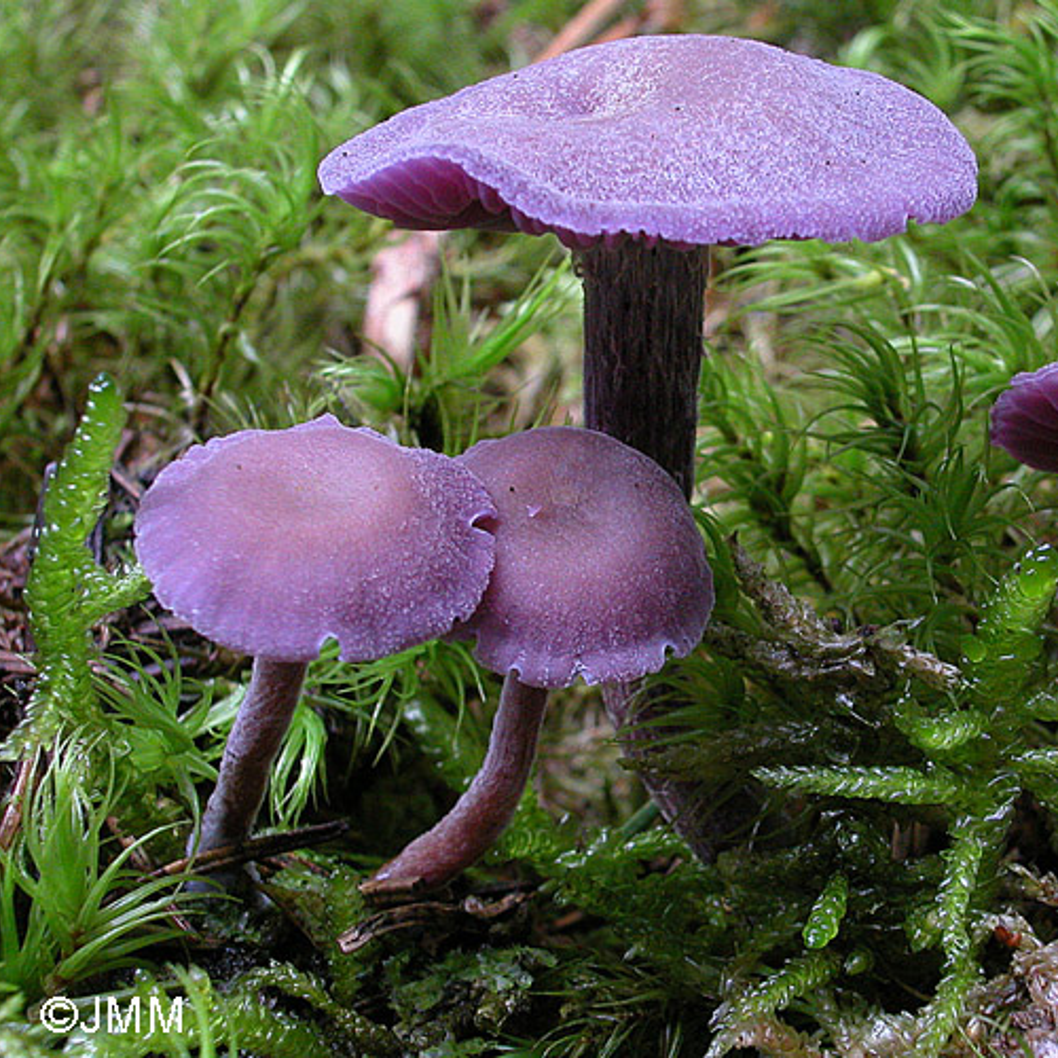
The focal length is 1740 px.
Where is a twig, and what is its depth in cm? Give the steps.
Pixel: (254, 849)
Endpoints: (151, 874), (345, 826)
Span in the image = √((345 - 151)² + (874 - 826)²) = 200 px
Actual span ≈ 1.4 cm
Depth = focal length × actual span / span in the image = 1740 × 1.4 / 200 = 12.2 cm
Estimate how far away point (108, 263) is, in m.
0.16
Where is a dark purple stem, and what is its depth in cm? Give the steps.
Pixel: (667, 434)
Endpoints: (633, 244), (701, 858)
Span in the image = √((701 - 633)² + (858 - 244)²) = 618 px
Actual span ≈ 4.3 cm
Depth = focal length × actual span / span in the image = 1740 × 4.3 / 618 = 12.1 cm
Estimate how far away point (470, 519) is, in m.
0.11
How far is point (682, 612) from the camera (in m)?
0.11
